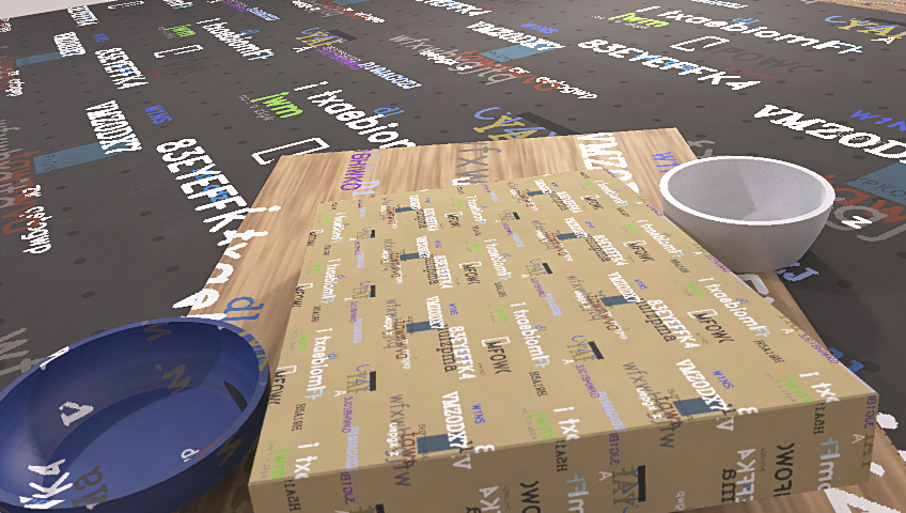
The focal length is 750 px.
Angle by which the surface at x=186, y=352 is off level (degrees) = 62 degrees
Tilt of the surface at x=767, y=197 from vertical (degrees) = 20 degrees
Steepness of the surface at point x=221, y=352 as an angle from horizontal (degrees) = 68 degrees
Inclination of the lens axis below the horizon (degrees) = 29 degrees
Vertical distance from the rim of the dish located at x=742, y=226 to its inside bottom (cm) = 2.4 centimetres
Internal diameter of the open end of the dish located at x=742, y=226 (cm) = 6.7 centimetres
